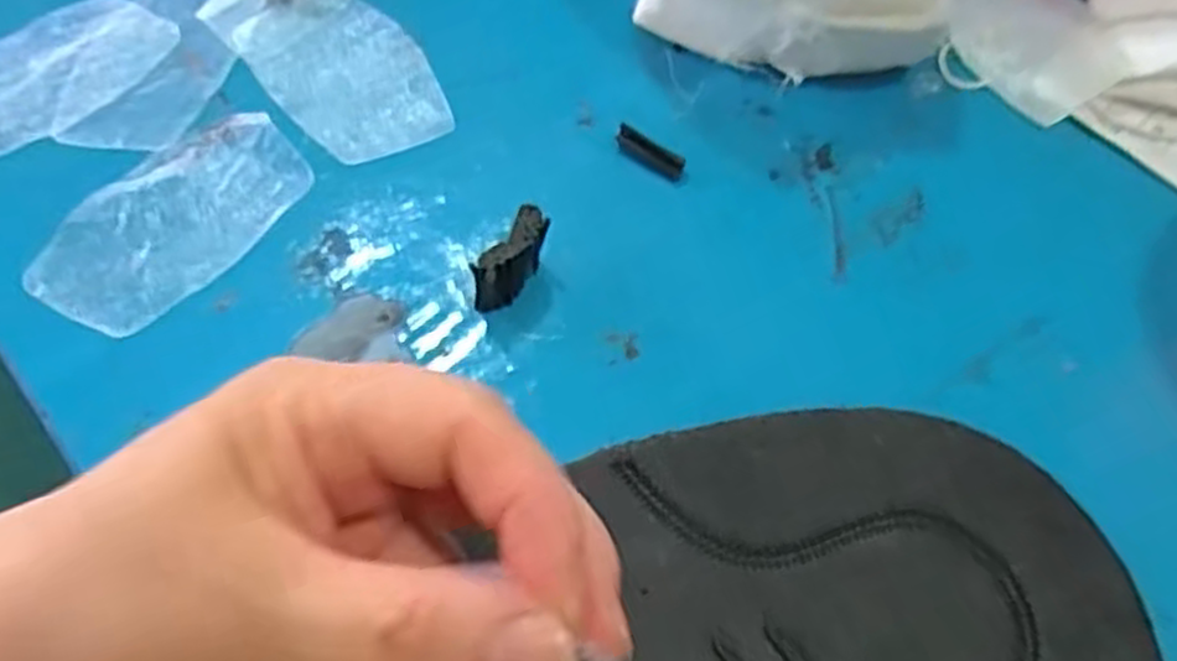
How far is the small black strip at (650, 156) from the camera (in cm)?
32.2
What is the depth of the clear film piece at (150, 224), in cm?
30.8
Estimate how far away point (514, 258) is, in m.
0.284
